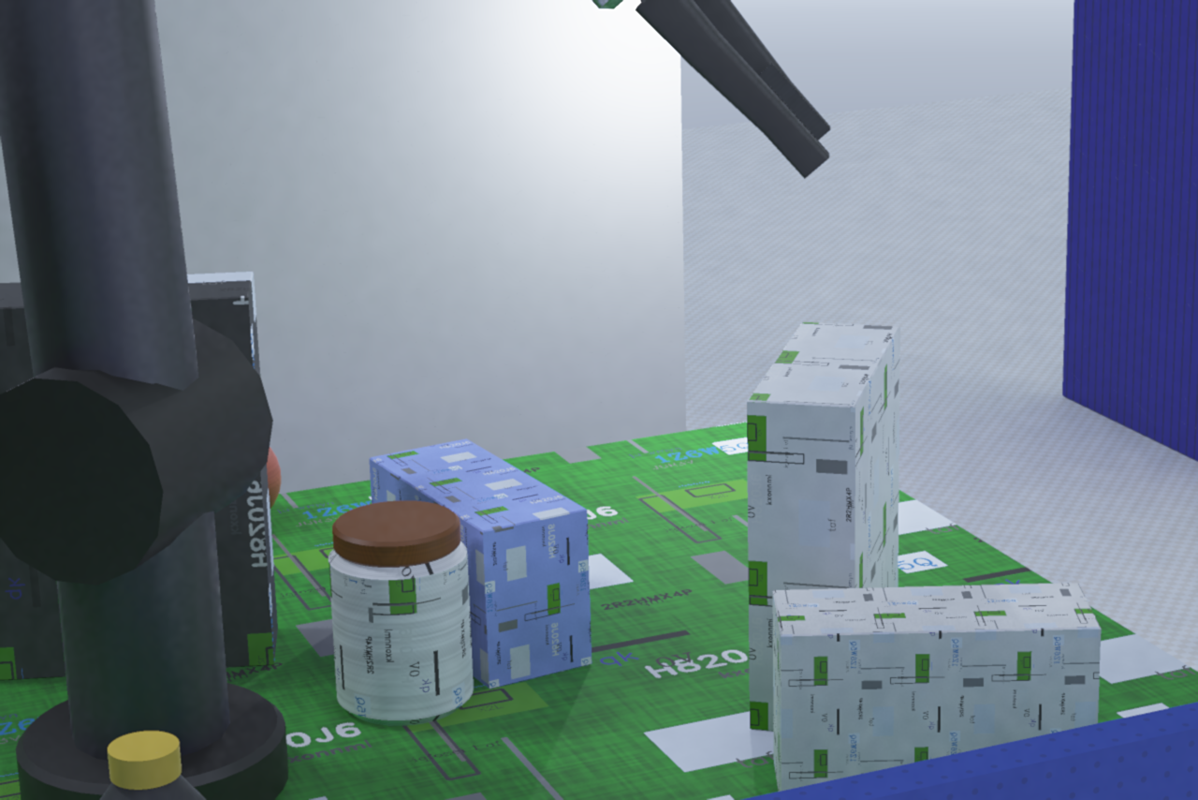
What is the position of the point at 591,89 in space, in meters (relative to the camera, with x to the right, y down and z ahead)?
(-0.006, -0.248, 2.003)

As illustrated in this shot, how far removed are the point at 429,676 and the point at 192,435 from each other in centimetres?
23.0

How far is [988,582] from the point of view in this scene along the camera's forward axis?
157.7cm

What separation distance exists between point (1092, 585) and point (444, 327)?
1613mm

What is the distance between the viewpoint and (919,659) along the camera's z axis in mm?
1254

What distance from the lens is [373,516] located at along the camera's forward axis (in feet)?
4.59

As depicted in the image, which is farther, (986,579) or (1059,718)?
(986,579)

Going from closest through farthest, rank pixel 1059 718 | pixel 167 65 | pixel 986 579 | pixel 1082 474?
pixel 1059 718
pixel 986 579
pixel 167 65
pixel 1082 474

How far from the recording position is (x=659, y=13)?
1.03 m

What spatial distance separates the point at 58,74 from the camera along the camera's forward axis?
117.6 centimetres

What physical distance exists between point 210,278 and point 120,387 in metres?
0.25

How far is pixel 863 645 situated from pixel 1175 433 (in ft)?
9.02

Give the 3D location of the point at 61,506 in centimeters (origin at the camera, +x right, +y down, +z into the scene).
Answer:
(-26.2, 5.2, 122.3)

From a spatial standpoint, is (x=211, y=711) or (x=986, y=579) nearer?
(x=211, y=711)

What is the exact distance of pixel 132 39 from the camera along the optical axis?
1188mm

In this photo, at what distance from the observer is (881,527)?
4.653ft

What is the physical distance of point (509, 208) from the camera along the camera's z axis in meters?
2.00
